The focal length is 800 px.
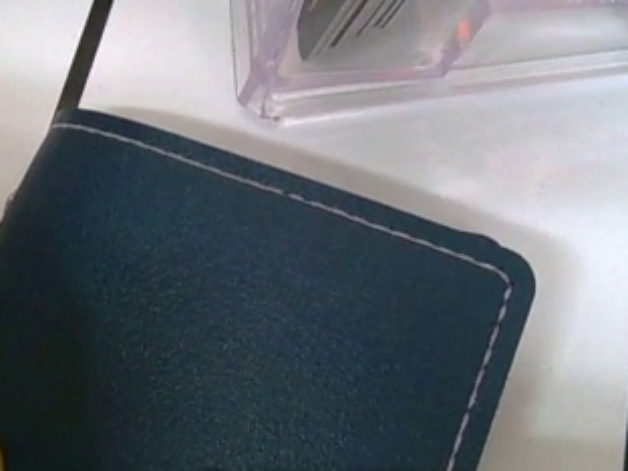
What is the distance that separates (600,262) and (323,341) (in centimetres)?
4.6

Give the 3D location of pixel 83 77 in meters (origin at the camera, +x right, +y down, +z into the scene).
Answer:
(-0.041, -0.028, 0.142)

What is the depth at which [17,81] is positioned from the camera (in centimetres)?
14.3

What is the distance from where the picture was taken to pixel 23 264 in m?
0.111

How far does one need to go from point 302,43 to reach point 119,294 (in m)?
0.048

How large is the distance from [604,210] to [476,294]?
33 millimetres

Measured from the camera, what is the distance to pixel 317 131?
0.134 m

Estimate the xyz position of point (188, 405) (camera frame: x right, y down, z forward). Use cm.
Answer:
(-1.7, 2.2, 10.3)

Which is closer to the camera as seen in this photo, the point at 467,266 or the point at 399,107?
the point at 467,266

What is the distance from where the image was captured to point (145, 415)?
10.3cm

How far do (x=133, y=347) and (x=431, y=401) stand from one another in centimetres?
4.0

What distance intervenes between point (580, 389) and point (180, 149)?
0.221ft

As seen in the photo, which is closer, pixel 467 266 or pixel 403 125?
pixel 467 266

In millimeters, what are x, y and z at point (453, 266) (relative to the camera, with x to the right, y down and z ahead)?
(18, 4, 107)

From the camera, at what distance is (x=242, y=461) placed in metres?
0.100

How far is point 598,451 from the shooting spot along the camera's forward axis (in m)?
0.111

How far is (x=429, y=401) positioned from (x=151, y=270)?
4.1 cm

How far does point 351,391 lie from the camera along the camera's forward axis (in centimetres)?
10.2

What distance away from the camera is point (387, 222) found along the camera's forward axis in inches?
4.31

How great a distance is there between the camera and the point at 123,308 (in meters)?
0.108

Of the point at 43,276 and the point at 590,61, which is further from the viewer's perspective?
the point at 590,61
